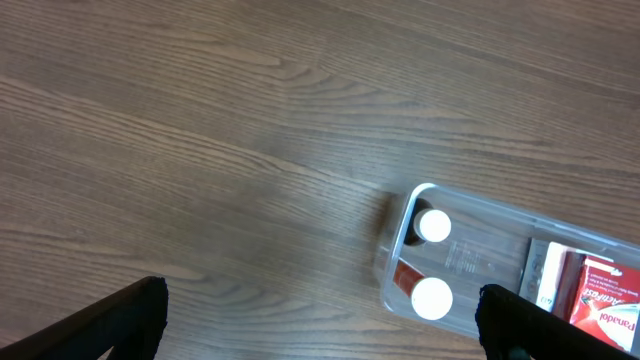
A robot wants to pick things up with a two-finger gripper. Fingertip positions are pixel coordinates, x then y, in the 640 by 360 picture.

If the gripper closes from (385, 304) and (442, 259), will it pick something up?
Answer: Yes

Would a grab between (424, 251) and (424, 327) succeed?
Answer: Yes

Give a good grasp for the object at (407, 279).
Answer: [[376, 278], [459, 280]]

